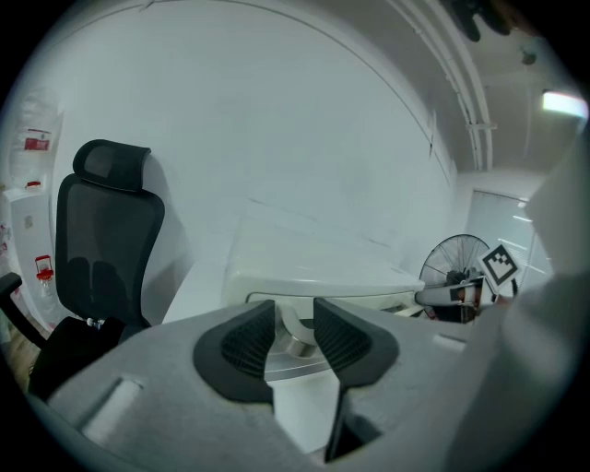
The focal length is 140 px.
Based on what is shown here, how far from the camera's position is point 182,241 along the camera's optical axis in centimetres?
46.6

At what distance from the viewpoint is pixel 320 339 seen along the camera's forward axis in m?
0.094

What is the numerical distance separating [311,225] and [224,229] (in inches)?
14.90

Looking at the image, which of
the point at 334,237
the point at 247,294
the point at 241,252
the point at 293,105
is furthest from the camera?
the point at 334,237

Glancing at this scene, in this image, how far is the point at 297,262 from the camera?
0.156 metres

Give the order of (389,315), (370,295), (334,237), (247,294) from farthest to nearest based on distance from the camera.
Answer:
(334,237) → (370,295) → (247,294) → (389,315)

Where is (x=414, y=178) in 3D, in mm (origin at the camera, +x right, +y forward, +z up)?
(963, 867, 441)

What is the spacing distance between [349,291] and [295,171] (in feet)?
1.708

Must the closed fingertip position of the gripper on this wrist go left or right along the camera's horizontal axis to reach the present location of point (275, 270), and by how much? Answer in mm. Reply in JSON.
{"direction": "left", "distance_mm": 25}

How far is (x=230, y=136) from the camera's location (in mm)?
427

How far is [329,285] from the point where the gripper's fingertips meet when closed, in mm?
36

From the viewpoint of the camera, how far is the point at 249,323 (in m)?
0.072

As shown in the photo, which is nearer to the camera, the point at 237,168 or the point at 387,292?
the point at 387,292

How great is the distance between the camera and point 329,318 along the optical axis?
0.086 m

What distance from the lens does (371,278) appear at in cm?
18.1

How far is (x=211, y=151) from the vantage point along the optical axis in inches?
16.52

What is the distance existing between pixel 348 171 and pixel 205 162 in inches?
24.90

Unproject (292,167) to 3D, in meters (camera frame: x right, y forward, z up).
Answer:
(-0.007, 0.541, 0.273)

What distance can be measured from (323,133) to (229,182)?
45.9 centimetres

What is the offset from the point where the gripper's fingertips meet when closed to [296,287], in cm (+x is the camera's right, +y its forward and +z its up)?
(-0.6, 1.4, 0.3)

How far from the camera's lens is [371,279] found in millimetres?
177

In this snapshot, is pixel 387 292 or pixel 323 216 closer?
pixel 387 292

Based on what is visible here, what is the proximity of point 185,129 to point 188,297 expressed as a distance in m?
0.574

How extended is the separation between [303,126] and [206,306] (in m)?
0.739

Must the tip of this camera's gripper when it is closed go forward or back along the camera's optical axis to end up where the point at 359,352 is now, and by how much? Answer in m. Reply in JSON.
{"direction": "back", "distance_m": 0.056}

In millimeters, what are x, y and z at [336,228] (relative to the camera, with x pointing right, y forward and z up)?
(216, 702, 27)

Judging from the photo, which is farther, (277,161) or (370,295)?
(277,161)
